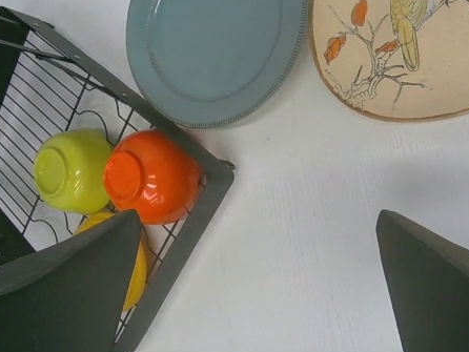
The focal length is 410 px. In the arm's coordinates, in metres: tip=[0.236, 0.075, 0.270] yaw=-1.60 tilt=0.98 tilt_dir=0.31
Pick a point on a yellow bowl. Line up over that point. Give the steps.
Yellow bowl: at (69, 163)
Where the gripper would land: (384, 194)
Offset right in the picture ≈ -0.342 m
Offset up in the picture ≈ 0.035 m
Picture right, in the arm's axes = (cos(yaw), sin(yaw)) = (cos(-1.60), sin(-1.60)) = (-0.029, -1.000)
Picture up, in the arm's axes = (-sin(yaw), cos(yaw)) = (1.000, -0.029)
Move = offset right × picture right + offset up × picture up = -0.342 × (-0.029, -1.000) + 0.035 × (1.000, -0.029) = (0.045, 0.341) m
Target = tip + move = (0.236, 0.075) + (0.045, 0.341) = (0.281, 0.416) m
Distance to move = √(0.045² + 0.341²) = 0.344 m
Lined up to begin with (within 0.02 m)? 0.344 ≥ 0.02, so no
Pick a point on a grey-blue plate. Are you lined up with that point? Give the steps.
Grey-blue plate: at (217, 19)
Where the gripper would land: (384, 194)
Offset right in the picture ≈ -0.164 m
Offset up in the picture ≈ 0.184 m
Picture right, in the arm's axes = (cos(yaw), sin(yaw)) = (cos(-1.60), sin(-1.60)) = (-0.029, -1.000)
Picture up, in the arm's axes = (-sin(yaw), cos(yaw)) = (1.000, -0.029)
Move = offset right × picture right + offset up × picture up = -0.164 × (-0.029, -1.000) + 0.184 × (1.000, -0.029) = (0.189, 0.159) m
Target = tip + move = (0.236, 0.075) + (0.189, 0.159) = (0.425, 0.234) m
Distance to move = √(0.189² + 0.159²) = 0.247 m
Lined up (within 0.02 m)? 0.247 ≥ 0.02, so no
